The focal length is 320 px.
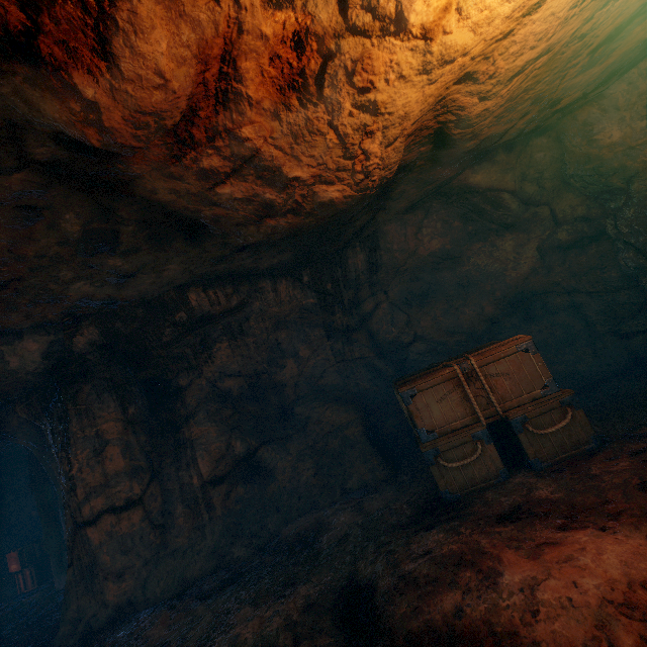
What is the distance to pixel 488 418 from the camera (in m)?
4.64

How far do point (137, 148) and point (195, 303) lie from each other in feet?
13.4

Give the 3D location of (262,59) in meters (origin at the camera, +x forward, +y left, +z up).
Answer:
(2.81, 0.53, 2.30)

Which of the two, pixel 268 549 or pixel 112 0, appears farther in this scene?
pixel 268 549

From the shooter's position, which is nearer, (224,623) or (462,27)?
(462,27)

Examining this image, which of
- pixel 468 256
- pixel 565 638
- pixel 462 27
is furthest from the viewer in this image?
pixel 468 256

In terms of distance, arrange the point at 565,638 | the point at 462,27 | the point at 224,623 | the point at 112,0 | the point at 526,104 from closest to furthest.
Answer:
the point at 112,0 < the point at 565,638 < the point at 462,27 < the point at 224,623 < the point at 526,104

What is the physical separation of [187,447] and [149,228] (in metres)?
4.57

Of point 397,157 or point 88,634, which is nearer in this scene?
point 397,157

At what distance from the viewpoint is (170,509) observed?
623 centimetres

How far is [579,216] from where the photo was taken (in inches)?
272

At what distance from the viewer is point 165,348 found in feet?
22.6

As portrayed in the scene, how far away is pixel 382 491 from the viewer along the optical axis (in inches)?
236

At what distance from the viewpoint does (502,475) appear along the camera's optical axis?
452 cm

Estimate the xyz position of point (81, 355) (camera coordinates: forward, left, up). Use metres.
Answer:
(6.21, 4.65, -0.61)

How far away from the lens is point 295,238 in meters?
6.39

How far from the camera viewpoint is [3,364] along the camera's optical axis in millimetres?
5633

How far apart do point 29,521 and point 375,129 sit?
16.7 m

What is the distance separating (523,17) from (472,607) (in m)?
5.38

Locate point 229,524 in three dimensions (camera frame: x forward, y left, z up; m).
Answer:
(6.46, 1.87, -4.01)

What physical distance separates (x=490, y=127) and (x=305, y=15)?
3.56 m

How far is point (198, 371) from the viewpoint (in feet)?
25.0

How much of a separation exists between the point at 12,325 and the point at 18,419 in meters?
3.56
